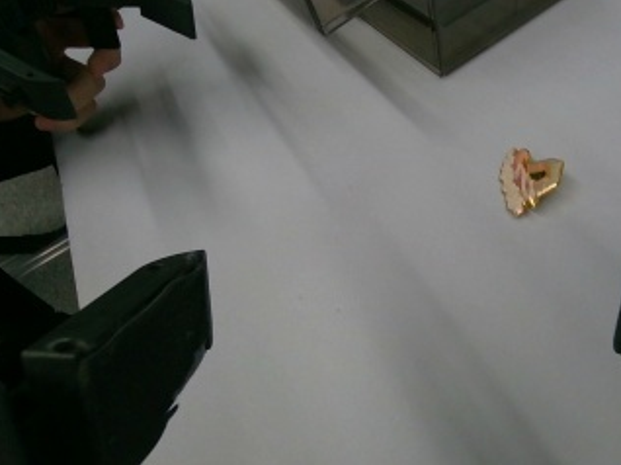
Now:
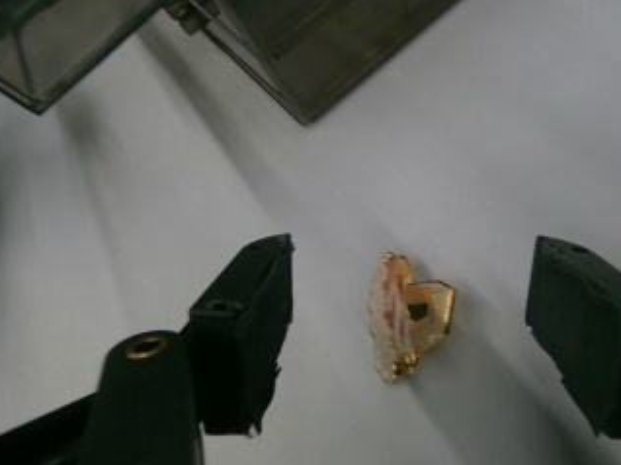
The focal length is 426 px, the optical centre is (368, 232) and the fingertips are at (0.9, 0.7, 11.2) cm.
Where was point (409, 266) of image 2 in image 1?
[530, 154]
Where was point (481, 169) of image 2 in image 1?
[571, 108]
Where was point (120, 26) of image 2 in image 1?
out of view
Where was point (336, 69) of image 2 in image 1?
[464, 44]
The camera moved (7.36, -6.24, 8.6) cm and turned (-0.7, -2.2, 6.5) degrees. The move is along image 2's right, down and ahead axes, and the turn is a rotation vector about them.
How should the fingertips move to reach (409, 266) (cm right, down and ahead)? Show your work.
Match in image 1: (530, 154)
Lens distortion: small
With the camera's turn undone = (530, 154) rotated by (0.7, 2.2, -6.5) degrees = (539, 128)
Parallax in y = 128 − 266 = -138 px
Pixels from centre = 128 − 232 = -104 px
Depth = (focal length × move down − pixels from centre × move ahead) ÷ parallax = (426 × (-6.24) − (-104) × 8.6) ÷ (-138) = (-2658.24 − (-894.4)) ÷ (-138) = -1763.84 ÷ (-138) = 12.8 cm
Right of the camera = (x − centre x) × depth ÷ focal length = (409 − 368) × 12.8 ÷ 426 = 1.2 cm
Down from the camera = (y − centre y) × depth ÷ focal length = (266 − 232) × 12.8 ÷ 426 = 1.0 cm
From the fingertips = (right, down, depth) − fingertips = (1.2, 1.0, 12.8) − (0.9, 0.7, 11.2) = (0.3, 0.3, 1.6) cm
Is that point where the fingertips would close? maybe
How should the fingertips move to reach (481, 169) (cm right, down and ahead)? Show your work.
Match in image 1: (571, 108)
Lens distortion: small
With the camera's turn undone = (571, 108) rotated by (0.7, 2.2, -6.5) degrees = (576, 76)
Parallax in x = 576 − 481 = 95 px
Pixels from centre = 576 − 368 = 208 px
Depth = (focal length × move right − pixels from centre × move ahead) ÷ parallax = (426 × 7.36 − 208 × 8.6) ÷ 95 = (3135.36 − 1788.8) ÷ 95 = 1346.56 ÷ 95 = 14.2 cm
Right of the camera = (x − centre x) × depth ÷ focal length = (481 − 368) × 14.2 ÷ 426 = 3.8 cm
Down from the camera = (y − centre y) × depth ÷ focal length = (169 − 232) × 14.2 ÷ 426 = -2.1 cm
From the fingertips = (right, down, depth) − fingertips = (3.8, -2.1, 14.2) − (0.9, 0.7, 11.2) = (2.9, -2.8, 3.0) cm
Is that point where the fingertips would close? no
